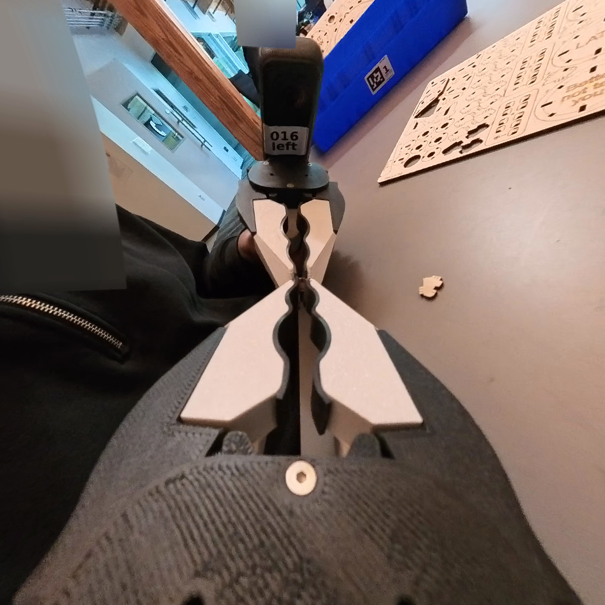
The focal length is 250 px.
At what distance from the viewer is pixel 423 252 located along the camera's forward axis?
7.75 inches

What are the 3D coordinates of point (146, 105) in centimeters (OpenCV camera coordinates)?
(-249.2, -313.5, 404.4)

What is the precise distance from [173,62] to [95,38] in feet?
13.881

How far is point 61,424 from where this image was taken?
0.162m

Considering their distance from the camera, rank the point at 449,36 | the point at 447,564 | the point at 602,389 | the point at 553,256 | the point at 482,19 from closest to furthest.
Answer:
the point at 447,564, the point at 602,389, the point at 553,256, the point at 482,19, the point at 449,36

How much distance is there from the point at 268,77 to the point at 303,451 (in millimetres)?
259

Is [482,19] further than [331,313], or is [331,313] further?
[482,19]

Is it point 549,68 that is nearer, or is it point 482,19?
point 549,68

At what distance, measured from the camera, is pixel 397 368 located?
79 mm

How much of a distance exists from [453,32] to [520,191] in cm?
38.0

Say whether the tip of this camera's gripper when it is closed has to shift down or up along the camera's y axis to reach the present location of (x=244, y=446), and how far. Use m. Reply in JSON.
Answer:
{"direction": "down", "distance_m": 0.047}

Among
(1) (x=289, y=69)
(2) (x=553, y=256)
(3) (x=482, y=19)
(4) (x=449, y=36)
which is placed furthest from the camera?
(4) (x=449, y=36)

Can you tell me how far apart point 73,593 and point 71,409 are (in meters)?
0.183

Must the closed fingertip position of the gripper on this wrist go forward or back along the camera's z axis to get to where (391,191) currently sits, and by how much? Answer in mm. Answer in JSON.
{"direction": "forward", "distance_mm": 116}

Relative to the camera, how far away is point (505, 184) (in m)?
0.180

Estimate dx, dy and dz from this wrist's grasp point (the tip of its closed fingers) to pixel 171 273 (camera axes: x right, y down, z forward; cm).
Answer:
(-15.9, -2.0, 15.7)

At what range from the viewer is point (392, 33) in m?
0.367

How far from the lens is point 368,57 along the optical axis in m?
0.383

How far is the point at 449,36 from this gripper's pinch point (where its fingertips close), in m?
0.483

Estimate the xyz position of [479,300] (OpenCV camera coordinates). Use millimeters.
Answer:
(105, -1, 151)

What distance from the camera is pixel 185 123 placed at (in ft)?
15.039

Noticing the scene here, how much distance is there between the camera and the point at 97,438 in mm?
169

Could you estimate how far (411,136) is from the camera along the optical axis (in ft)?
0.954

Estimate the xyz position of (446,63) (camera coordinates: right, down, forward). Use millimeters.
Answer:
(188, -313, 332)

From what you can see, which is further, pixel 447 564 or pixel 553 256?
pixel 553 256

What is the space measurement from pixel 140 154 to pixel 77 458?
4.579 m

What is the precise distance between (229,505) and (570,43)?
1.212 feet
